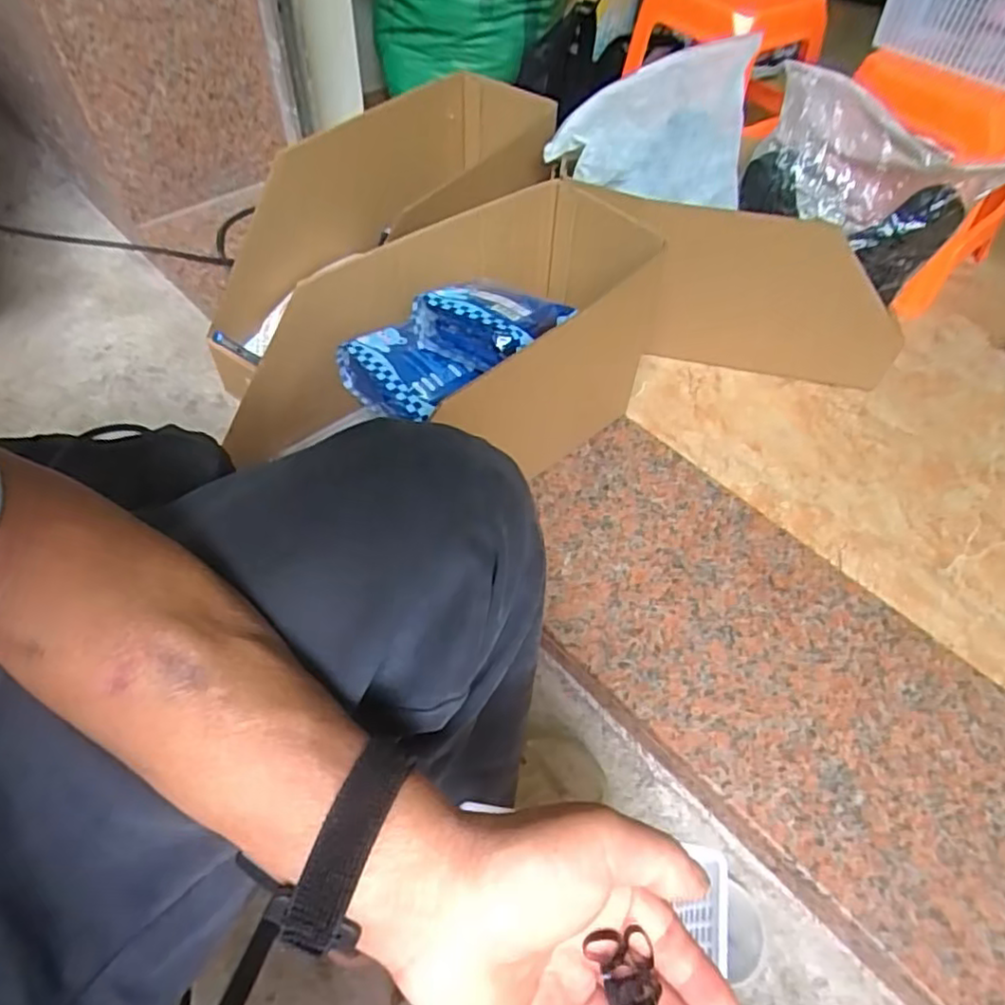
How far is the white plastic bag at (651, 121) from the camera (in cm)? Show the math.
Endpoints: (543, 149), (740, 149)
True size: about 26.2 cm
Apparent size = 740 - 543 = 197 px
Focal length: about 660 px
Distance = focal length * true size / apparent size = 660 * 26.2 / 197 = 87.8 cm
